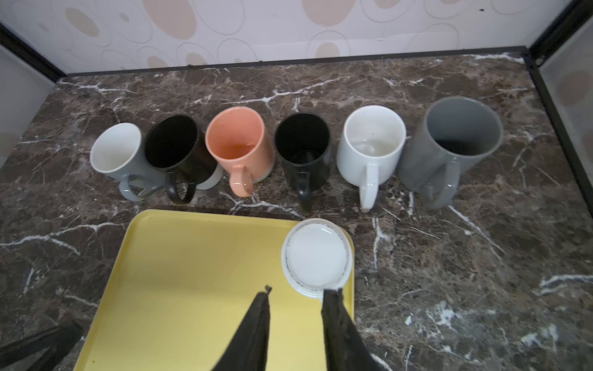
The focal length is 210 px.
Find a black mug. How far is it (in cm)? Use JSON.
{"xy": [301, 137], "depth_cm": 33.2}
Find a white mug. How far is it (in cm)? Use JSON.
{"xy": [373, 133], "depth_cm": 33.7}
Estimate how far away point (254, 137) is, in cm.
36.0
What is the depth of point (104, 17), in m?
0.463
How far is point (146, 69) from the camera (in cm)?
55.3
